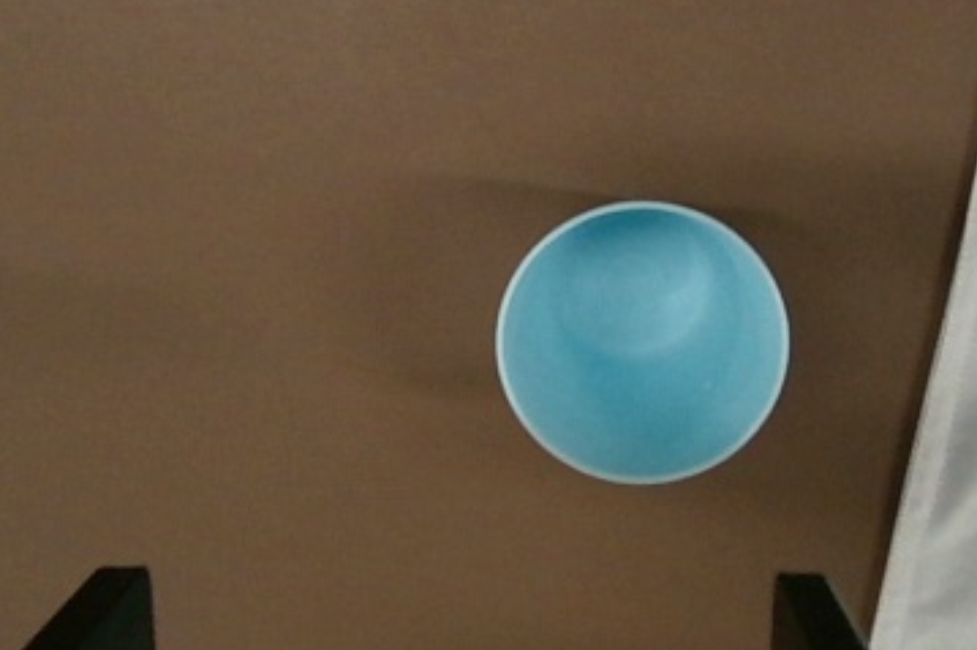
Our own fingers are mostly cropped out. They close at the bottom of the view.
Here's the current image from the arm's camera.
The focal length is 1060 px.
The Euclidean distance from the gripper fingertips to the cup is 203 mm.
